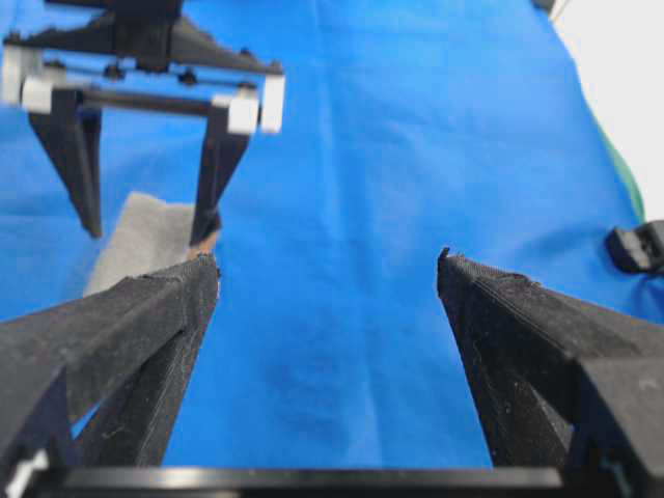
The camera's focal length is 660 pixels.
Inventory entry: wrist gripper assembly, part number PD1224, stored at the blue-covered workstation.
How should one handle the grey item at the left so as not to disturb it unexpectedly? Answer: Wait until the other gripper is clear.
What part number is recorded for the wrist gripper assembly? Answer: PD1224
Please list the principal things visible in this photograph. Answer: The photograph shows a blue-covered surface, a black and white robotic gripper, a grey item with a brownish side, a black object at the right edge, and the dark fingers of the camera's own gripper.
If you measured straight from the point at (522,128) to the point @ (135,238) with a ruler, what would you get? Answer: 0.33 m
Estimate the camera's range to the point at (102,158). Answer: 0.48 m
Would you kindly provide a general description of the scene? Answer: The view looks over a work surface covered in blue material, with two dark, textured gripper fingers in the foreground. At the upper left, a second gripper with black and white parts is positioned around a grey item. Most of the blue surface between the foreground fingers is empty.
Which is farther out, the point at (307,167) or the point @ (135,238)? Answer: the point at (307,167)
Does the point at (236,335) lie beyond 0.9 m of the camera? Reply YES or NO. Answer: NO
